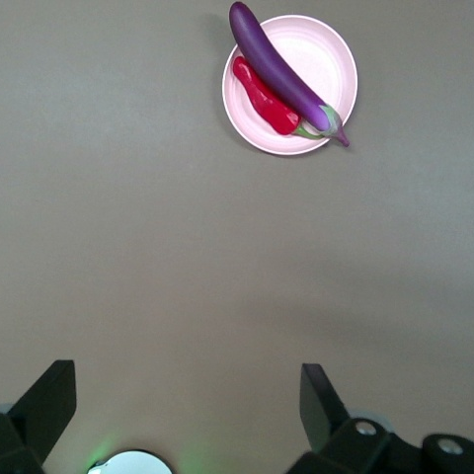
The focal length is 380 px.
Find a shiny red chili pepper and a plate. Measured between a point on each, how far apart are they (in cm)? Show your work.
Shiny red chili pepper: at (284, 120), depth: about 56.5 cm
Plate: at (309, 44), depth: about 56.7 cm
Offset across the image: about 12.1 cm
Depth offset = 56.7 - 56.5 = 0.2 cm
Distance = sqrt(offset across the image^2 + depth offset^2) = sqrt(12.1^2 + 0.2^2) = 12.1 cm
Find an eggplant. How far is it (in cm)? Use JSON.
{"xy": [259, 49], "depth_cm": 52.3}
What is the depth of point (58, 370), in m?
0.139
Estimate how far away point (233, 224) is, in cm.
62.4
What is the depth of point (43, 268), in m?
0.652
